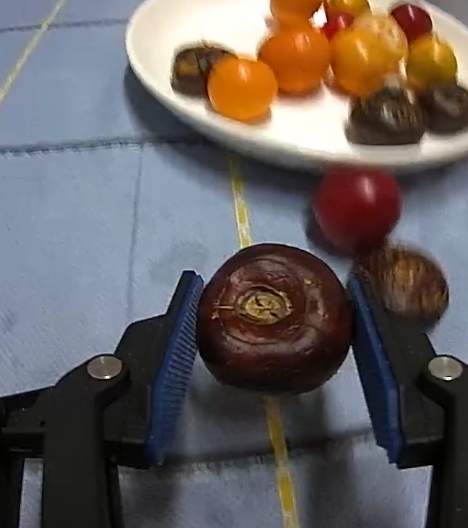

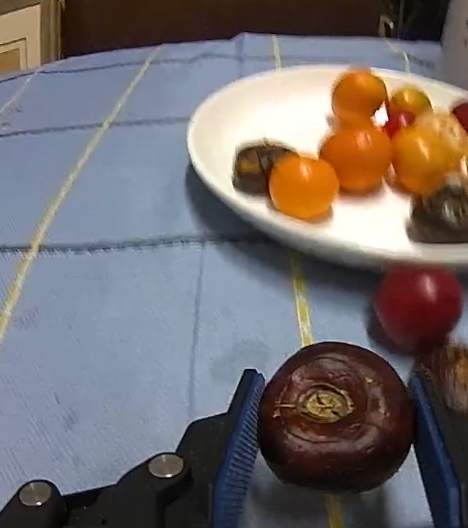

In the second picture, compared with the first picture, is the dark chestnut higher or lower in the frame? Lower
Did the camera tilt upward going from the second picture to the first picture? No
